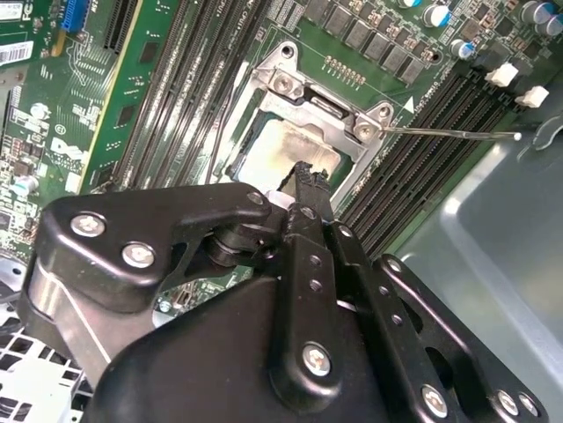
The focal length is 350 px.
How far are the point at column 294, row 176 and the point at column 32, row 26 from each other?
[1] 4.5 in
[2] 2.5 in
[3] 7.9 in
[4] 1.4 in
[1] 4.5 in
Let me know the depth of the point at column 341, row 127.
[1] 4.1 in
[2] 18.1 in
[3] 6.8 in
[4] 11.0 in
[3] 6.8 in
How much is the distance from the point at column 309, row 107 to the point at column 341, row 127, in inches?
0.7 in
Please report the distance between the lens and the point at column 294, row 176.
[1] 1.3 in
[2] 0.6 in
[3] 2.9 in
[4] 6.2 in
[4] 6.2 in
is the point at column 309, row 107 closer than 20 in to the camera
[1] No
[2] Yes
[2] Yes
